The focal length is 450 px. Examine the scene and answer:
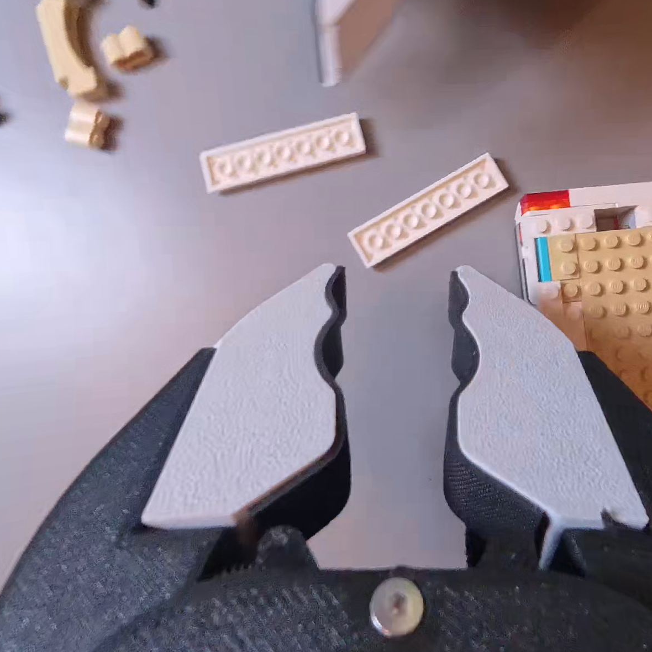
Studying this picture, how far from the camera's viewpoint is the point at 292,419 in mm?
81

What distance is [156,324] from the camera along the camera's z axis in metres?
0.19

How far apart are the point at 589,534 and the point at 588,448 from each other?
1.5 cm

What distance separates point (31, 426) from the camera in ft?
0.67

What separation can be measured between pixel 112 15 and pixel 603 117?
0.21 meters

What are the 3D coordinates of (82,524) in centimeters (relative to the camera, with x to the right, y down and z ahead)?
(-3.2, 2.7, 6.9)

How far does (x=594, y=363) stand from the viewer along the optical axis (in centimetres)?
8.3

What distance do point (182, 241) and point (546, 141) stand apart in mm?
154

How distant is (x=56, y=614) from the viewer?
0.198 ft

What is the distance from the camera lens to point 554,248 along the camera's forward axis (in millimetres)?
145

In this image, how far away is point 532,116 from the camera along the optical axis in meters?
0.17

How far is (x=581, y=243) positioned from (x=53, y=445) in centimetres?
21.8

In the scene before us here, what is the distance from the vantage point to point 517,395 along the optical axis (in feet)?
0.26

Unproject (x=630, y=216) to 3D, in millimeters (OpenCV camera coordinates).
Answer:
(112, -40, 146)

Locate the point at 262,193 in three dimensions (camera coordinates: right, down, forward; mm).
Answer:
(-24, -55, 186)

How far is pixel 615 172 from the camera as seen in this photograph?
160mm
